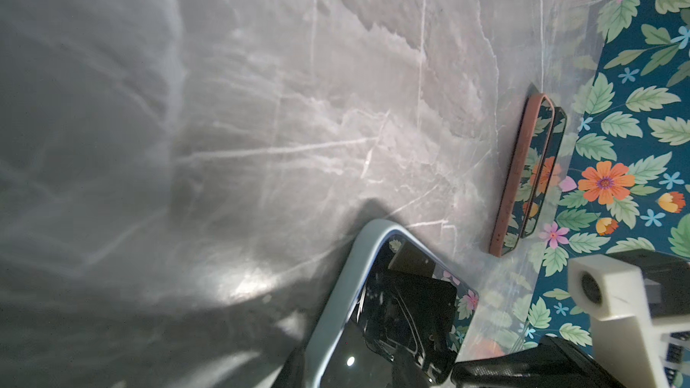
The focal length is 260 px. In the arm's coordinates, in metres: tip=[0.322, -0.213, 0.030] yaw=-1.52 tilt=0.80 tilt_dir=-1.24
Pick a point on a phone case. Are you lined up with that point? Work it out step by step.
Phone case: at (337, 297)
Where the gripper would land if lowered straight down: (349, 363)
Offset right in the picture ≈ 0.006 m, ignoring height (the point only appears left of the landing spot because of the viewpoint)
Offset up in the picture ≈ 0.018 m
Picture right, in the arm's axes = (cos(yaw), sin(yaw)) = (cos(-1.52), sin(-1.52)) = (0.051, -0.999)
Picture up, in the arm's axes = (-sin(yaw), cos(yaw)) = (0.999, 0.051)
Move = offset right · picture right + offset up · picture up = 0.006 · (0.051, -0.999) + 0.018 · (0.999, 0.051) = (0.018, -0.005) m
New position = tip + move = (0.322, -0.213) + (0.018, -0.005) = (0.340, -0.218) m
Distance to move = √(0.018² + (-0.005)²) = 0.019 m
Lined up (within 0.02 m)? 0.019 < 0.02, so yes
